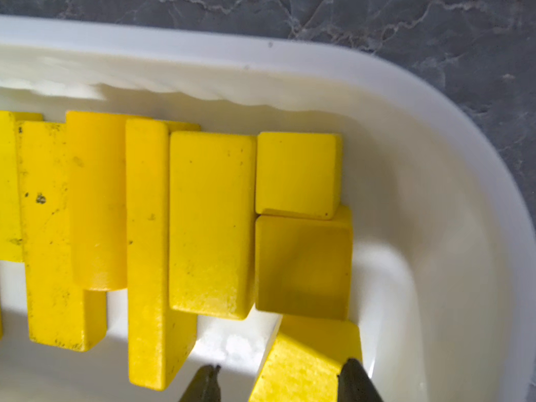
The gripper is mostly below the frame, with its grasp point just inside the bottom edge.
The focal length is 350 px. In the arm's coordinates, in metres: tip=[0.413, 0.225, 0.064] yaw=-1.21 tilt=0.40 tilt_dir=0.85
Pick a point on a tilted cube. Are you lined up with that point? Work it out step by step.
Tilted cube: at (297, 398)
Going straight down, the gripper lands at: (286, 358)
Gap right in the image ≈ 0.004 m
Gap up in the image ≈ -0.012 m
Image right, in the arm's axes = (cos(yaw), sin(yaw)) = (cos(-1.21), sin(-1.21)) = (0.353, -0.936)
Image up, in the arm's axes = (-sin(yaw), cos(yaw)) = (0.936, 0.353)
Move = gap right × image right + gap up × image up = 0.004 × (0.353, -0.936) + (-0.012) × (0.936, 0.353) = (-0.010, -0.008) m
New position = tip + move = (0.413, 0.225) + (-0.010, -0.008) = (0.403, 0.217) m
Distance to move = √((-0.010)² + (-0.008)²) = 0.013 m
Lined up (within 0.02 m)? 0.013 < 0.02, so yes
